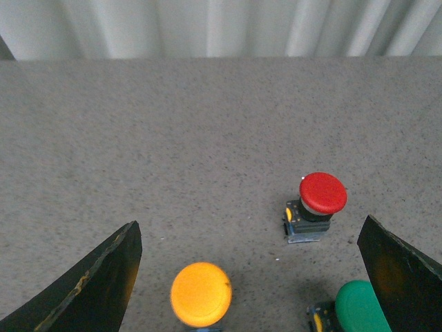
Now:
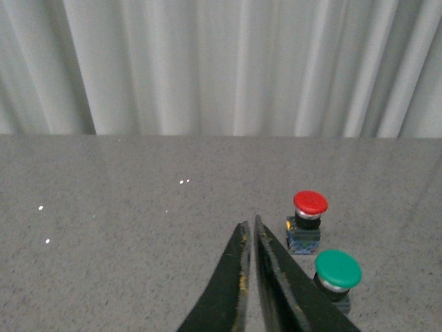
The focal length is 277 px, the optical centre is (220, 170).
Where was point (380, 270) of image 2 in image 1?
hidden
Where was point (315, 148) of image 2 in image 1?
[312, 74]
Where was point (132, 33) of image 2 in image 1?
out of view
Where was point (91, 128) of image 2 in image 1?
[6, 52]
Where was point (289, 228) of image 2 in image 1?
[289, 218]
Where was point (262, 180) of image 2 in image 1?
[247, 129]
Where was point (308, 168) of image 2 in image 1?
[305, 107]
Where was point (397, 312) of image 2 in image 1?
hidden
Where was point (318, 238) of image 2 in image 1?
[325, 229]
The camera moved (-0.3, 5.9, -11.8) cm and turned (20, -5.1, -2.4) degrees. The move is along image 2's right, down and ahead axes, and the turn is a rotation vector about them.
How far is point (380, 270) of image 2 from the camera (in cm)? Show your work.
Match in image 1: hidden, so can't triangulate
Depth by eye ≈ 32.2 cm
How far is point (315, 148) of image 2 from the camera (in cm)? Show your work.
Match in image 1: (312, 74)
Lens distortion: small
Corrected for the turn = (312, 74) rotated by (-20, 5.1, 2.4) degrees = (336, 177)
Parallax in y = 177 − 148 = 29 px
Pixels from centre = 177 − 170 = 7 px
Depth = (focal length × move down − pixels from centre × move ahead) ÷ parallax = (277 × 5.9 − 7 × (-11.8)) ÷ 29 = (1634.3 − (-82.6)) ÷ 29 = 1716.9 ÷ 29 = 59.2 cm
